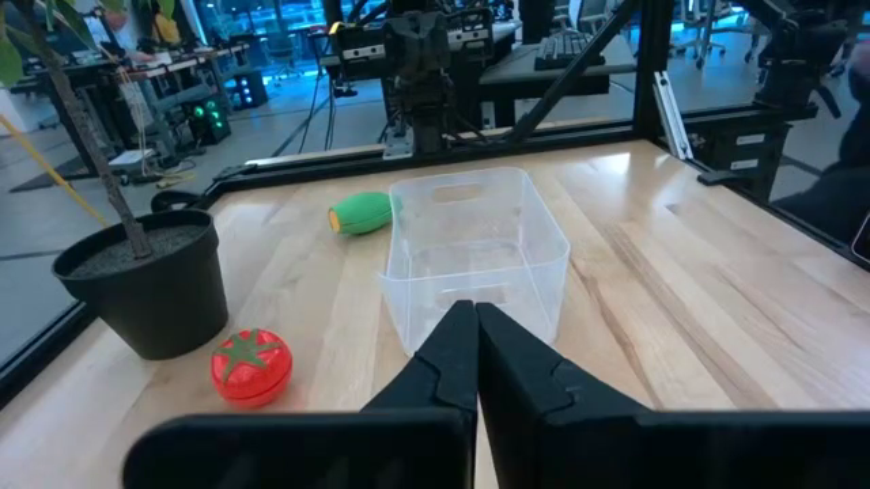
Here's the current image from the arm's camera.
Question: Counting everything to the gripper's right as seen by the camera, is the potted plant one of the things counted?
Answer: no

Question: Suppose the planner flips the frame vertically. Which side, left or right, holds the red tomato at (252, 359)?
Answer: left

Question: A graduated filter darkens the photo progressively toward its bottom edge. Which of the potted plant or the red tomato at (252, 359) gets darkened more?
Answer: the red tomato

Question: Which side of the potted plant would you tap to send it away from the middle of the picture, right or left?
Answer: right

